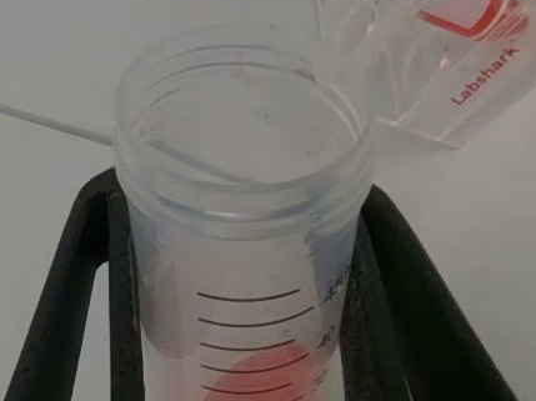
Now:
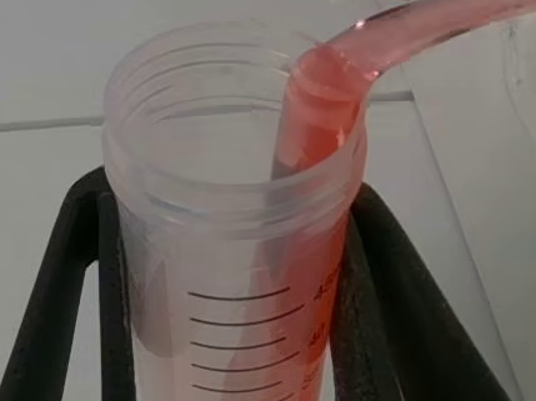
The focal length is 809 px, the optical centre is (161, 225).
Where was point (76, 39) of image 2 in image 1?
[61, 46]
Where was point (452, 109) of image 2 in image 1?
hidden
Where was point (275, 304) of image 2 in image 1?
moved
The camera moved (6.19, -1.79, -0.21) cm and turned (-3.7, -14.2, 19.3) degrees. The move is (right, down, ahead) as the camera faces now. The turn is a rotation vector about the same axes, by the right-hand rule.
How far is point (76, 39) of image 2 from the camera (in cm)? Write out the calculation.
Match in image 1: (61, 46)
Lens distortion: small
Corrected for the turn = (61, 46) rotated by (3.7, 14.2, -19.3) degrees = (196, 3)
Disparity in x = 196 - 76 = 120 px
Pixels from centre = 196 - 161 = 35 px
Depth = (focal length · move right - pixels from centre · move ahead) / disparity = (809 · 6.19 - 35 · (-0.21)) / 120 = (5007.71 - (-7.35)) / 120 = 5015.06 / 120 = 41.8 cm
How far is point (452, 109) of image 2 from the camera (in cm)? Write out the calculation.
Match in image 1: hidden, so can't triangulate
Depth by eye ≈ 38.8 cm
